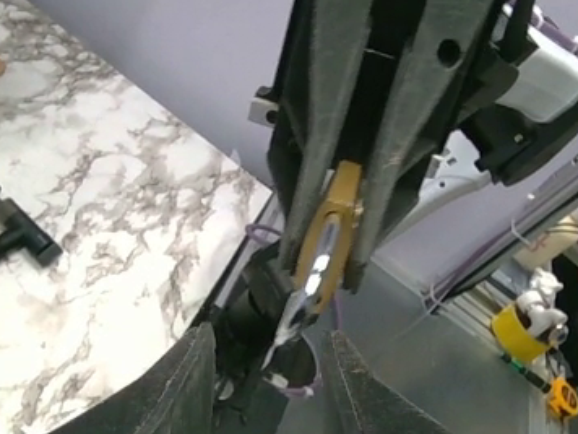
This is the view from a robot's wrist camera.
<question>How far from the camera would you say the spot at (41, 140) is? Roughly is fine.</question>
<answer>0.74 m, roughly.</answer>
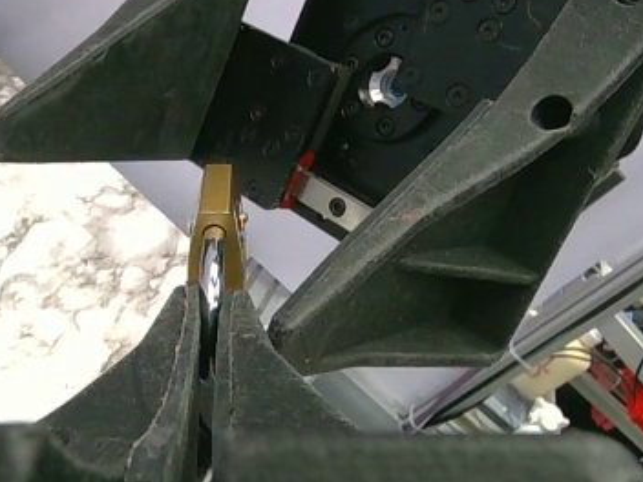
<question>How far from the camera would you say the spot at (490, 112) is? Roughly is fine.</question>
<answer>0.16 m, roughly.</answer>
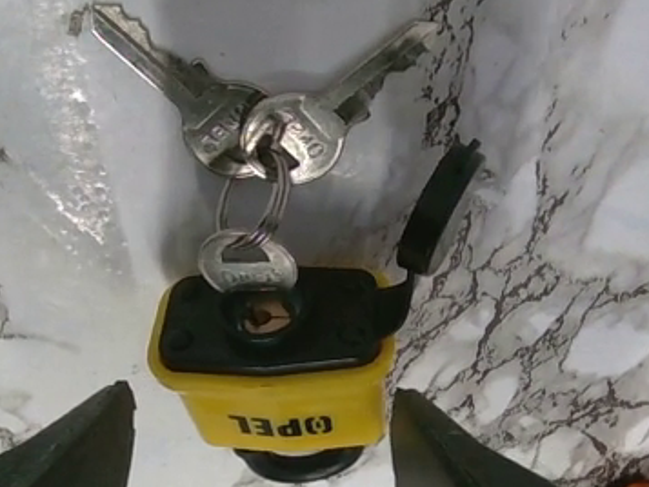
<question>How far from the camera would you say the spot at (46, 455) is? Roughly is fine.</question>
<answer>0.10 m, roughly.</answer>
